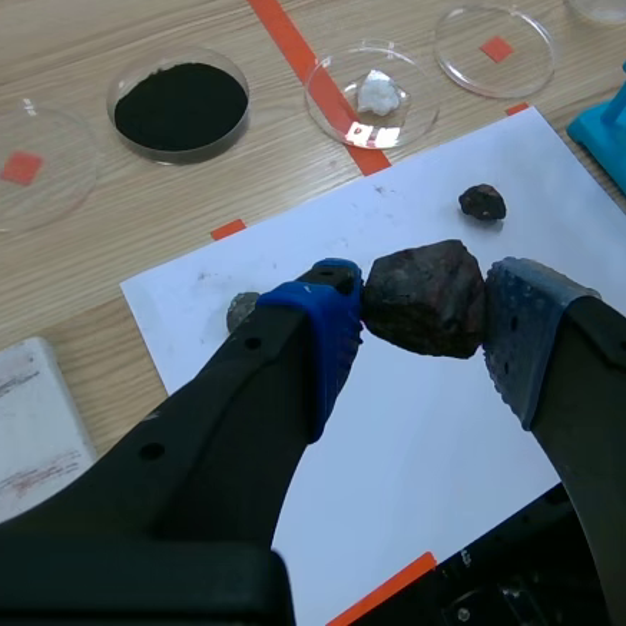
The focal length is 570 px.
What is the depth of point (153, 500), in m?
0.07
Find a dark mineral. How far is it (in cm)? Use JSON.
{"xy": [480, 202], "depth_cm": 33.9}
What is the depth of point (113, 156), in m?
0.34
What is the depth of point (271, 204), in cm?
34.1
